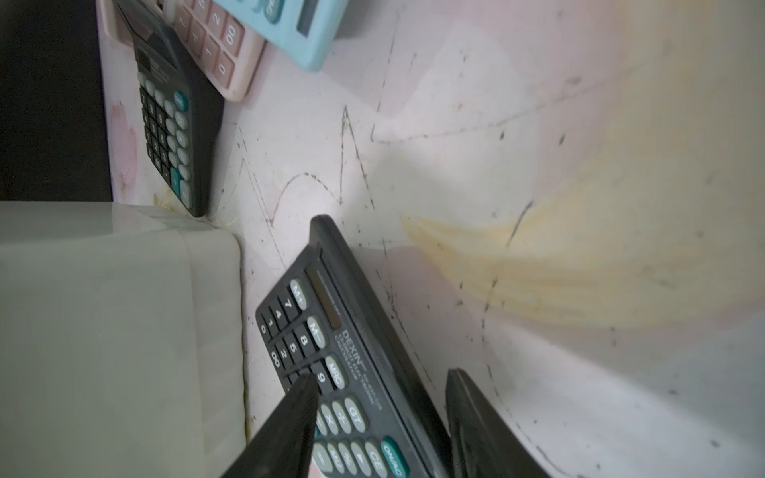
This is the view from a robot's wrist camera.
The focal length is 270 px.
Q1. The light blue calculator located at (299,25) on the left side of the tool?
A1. Yes.

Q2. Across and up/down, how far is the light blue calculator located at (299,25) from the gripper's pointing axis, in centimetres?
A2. left: 3.8, up: 11.2

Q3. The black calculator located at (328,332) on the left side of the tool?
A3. Yes.

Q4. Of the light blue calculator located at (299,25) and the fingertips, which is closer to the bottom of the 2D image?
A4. The fingertips.

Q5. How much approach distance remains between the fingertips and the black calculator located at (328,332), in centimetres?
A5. 2.5

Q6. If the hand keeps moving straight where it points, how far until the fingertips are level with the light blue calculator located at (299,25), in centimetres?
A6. 8.5

